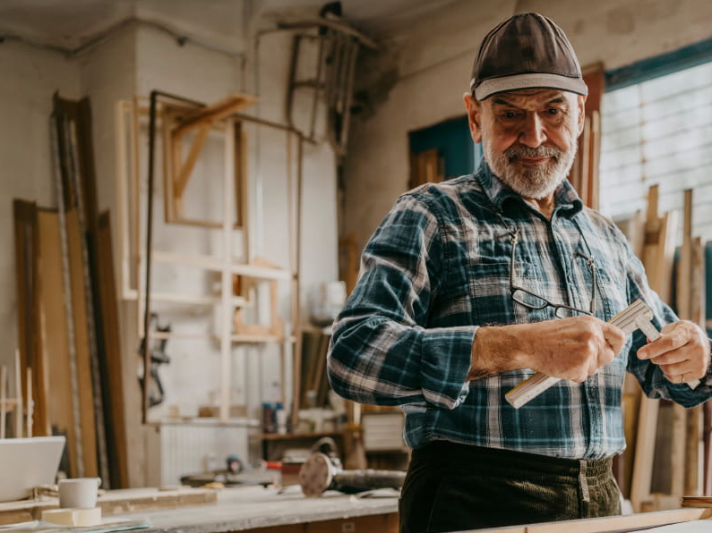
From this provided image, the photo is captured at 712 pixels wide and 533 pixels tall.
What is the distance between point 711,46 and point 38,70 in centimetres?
444

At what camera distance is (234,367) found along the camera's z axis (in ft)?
20.5

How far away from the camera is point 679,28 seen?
16.5 ft

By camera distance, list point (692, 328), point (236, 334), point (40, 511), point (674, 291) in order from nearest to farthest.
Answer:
point (692, 328)
point (40, 511)
point (674, 291)
point (236, 334)

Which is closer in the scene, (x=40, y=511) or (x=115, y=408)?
(x=40, y=511)

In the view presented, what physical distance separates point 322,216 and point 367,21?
1.47 metres

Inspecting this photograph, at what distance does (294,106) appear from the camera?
6.76 meters

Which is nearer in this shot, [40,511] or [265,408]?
[40,511]

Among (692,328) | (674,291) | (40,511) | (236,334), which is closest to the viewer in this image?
(692,328)

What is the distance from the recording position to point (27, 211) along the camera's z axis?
21.0ft

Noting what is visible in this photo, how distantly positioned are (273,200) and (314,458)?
3.36 meters

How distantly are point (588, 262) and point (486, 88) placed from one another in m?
0.39

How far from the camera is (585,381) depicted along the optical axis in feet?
5.23

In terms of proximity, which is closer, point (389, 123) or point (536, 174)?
point (536, 174)

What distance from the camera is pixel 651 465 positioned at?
4.58 m

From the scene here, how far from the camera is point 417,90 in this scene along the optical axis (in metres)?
6.68

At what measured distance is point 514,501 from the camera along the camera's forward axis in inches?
58.9

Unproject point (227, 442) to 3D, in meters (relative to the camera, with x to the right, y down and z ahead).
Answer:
(-0.80, 1.10, 5.95)

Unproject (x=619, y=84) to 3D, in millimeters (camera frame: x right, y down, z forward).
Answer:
(1562, -1086, 5397)

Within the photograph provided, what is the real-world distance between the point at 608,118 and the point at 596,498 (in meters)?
4.25

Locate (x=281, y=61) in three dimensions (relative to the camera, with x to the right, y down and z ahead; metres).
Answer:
(-0.52, -1.46, 6.72)

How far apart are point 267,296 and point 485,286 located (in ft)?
16.0

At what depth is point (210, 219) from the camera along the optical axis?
6.29 metres
